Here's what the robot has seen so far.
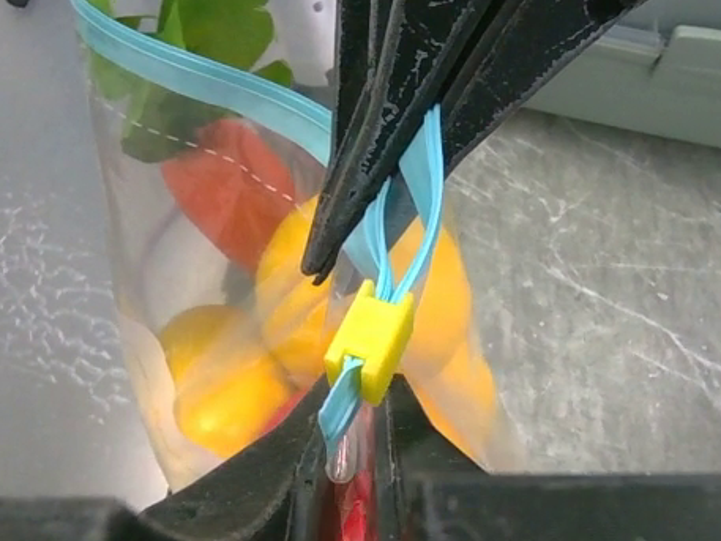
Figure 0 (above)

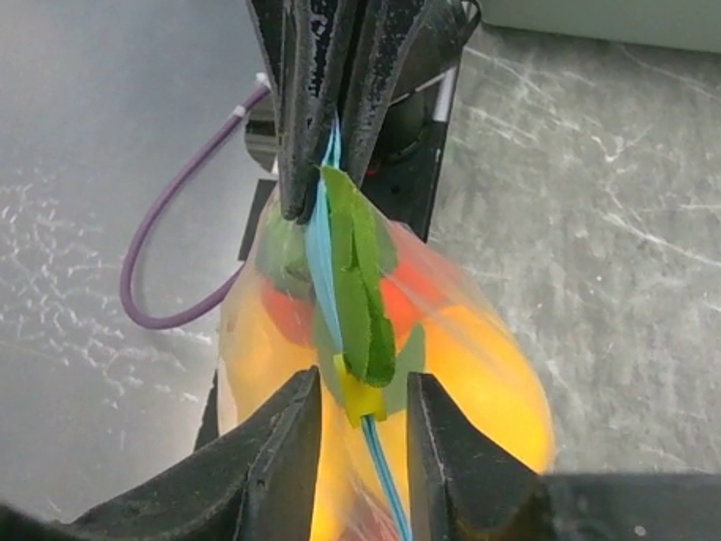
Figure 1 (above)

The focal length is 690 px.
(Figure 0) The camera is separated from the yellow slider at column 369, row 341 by 11 centimeters.
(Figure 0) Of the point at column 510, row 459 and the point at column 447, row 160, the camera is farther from the point at column 510, row 459.
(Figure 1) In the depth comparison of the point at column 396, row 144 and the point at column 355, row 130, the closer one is the point at column 355, row 130.
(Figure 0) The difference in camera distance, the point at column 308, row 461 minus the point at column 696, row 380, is -41 centimeters.
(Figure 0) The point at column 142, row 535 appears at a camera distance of 3 centimeters.
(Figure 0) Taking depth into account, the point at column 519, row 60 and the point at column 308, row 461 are 8 centimeters apart.
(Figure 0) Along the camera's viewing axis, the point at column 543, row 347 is 51 centimeters out.
